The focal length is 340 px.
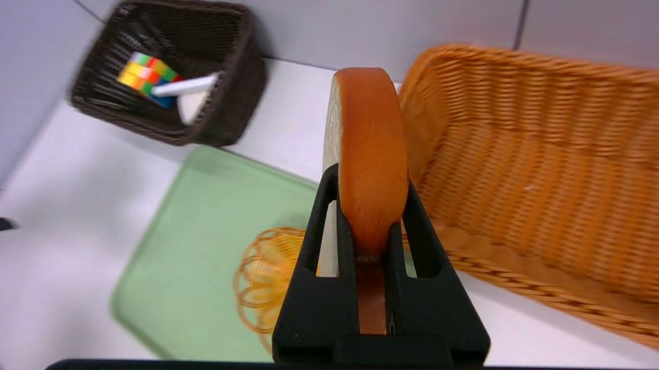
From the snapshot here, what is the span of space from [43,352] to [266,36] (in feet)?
1.835

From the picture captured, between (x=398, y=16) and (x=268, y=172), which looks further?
(x=268, y=172)

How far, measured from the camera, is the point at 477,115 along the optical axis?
0.362 meters

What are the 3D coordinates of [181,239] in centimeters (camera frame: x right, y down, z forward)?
(-20.8, 7.3, 46.0)

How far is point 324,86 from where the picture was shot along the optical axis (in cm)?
47.6

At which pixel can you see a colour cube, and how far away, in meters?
(146, 77), 0.495 meters

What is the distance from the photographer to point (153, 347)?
417mm

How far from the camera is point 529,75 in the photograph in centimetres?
29.7

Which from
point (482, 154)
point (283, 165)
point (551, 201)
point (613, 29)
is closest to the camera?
point (613, 29)

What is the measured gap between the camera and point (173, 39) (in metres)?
0.560

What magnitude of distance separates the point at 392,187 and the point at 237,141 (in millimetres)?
433

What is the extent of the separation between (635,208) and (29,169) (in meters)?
0.933

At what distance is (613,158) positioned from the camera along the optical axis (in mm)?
312

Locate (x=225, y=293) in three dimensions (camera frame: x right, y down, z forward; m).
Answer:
(-0.131, 0.131, 0.409)

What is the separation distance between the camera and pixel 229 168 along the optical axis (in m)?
0.475

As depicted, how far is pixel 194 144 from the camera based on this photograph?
0.519 metres

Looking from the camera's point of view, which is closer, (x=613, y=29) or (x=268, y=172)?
(x=613, y=29)

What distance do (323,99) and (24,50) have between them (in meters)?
0.605
